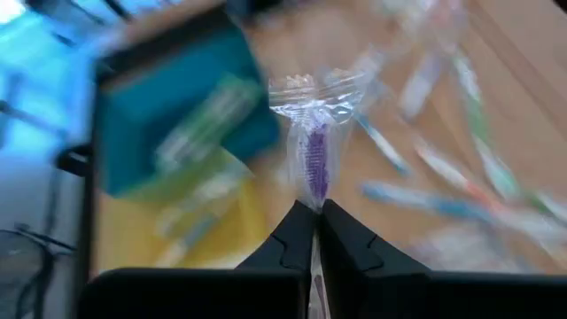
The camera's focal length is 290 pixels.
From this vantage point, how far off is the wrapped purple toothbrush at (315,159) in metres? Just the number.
0.103
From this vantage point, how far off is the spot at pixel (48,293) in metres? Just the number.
1.444
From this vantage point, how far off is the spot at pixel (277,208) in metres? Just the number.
0.365
